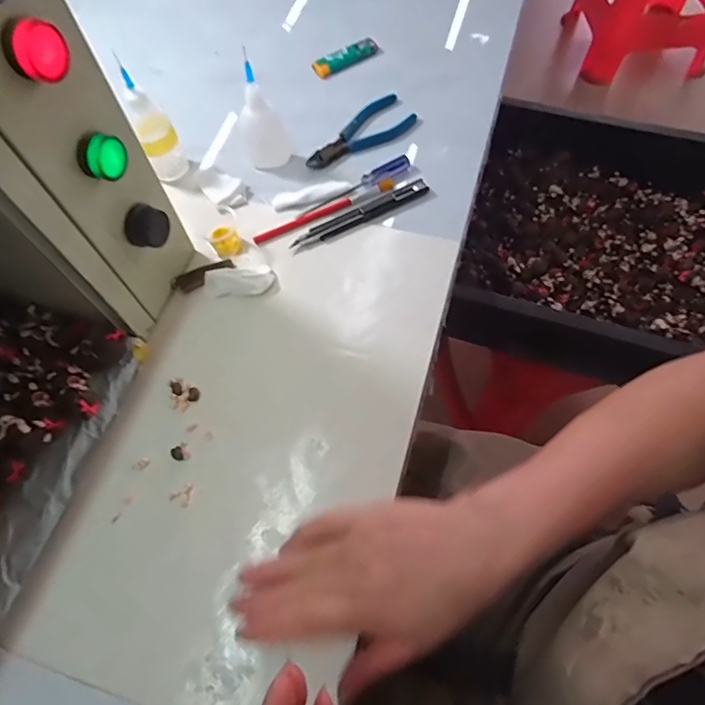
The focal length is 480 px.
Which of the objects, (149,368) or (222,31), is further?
(222,31)

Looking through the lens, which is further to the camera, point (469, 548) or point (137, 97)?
point (137, 97)

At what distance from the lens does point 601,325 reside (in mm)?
595

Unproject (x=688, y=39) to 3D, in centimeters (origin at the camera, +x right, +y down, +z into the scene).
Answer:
(105.3, -98.1, 151.5)

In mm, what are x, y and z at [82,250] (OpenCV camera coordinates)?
(-179, -68, 321)

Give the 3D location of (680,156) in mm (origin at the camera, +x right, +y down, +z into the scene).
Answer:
(510, -305, 752)

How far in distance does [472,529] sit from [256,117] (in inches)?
15.73

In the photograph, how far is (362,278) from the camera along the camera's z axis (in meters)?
0.432

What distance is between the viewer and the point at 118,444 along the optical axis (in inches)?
14.52

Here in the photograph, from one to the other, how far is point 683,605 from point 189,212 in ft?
1.562

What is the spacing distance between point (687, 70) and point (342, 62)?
1.709 m

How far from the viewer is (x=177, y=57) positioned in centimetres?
60.4

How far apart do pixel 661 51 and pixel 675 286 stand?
4.258 feet

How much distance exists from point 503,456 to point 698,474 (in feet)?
0.638

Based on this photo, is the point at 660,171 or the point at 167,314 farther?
the point at 660,171

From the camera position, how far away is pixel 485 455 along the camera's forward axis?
1.563 ft

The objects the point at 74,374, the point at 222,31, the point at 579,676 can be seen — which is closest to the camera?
the point at 579,676

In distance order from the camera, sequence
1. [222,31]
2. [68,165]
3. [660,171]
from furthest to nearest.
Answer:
[660,171]
[222,31]
[68,165]

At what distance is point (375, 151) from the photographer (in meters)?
0.497

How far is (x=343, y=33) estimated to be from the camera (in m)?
0.574

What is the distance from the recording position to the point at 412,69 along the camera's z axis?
54.5 centimetres

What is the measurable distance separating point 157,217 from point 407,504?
0.908ft

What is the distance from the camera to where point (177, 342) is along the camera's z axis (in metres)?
0.409
